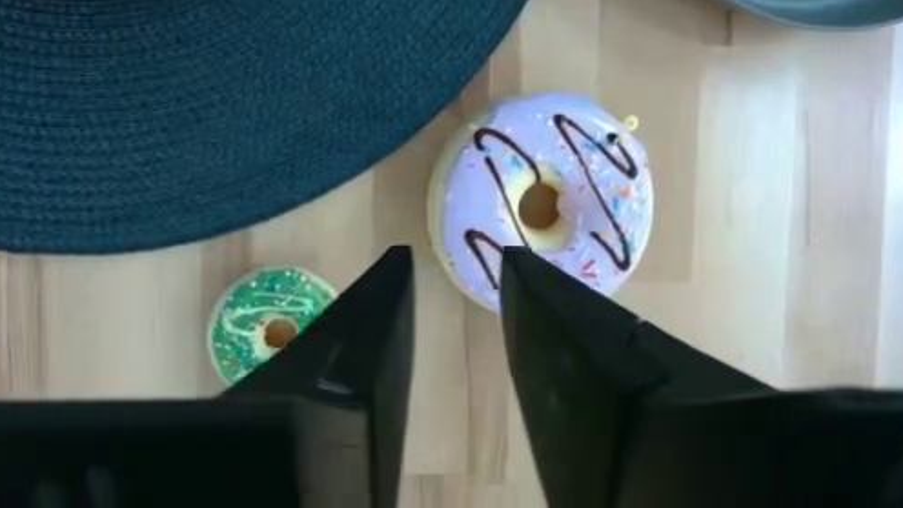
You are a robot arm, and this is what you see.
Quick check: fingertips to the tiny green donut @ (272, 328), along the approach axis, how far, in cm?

8 cm

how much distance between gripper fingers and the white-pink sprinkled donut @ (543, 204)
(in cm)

11 cm

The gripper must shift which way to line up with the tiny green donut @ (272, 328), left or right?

left

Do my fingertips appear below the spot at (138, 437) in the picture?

no

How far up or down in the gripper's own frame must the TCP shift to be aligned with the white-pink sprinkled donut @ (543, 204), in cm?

down by 3 cm

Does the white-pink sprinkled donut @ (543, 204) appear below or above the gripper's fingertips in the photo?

above

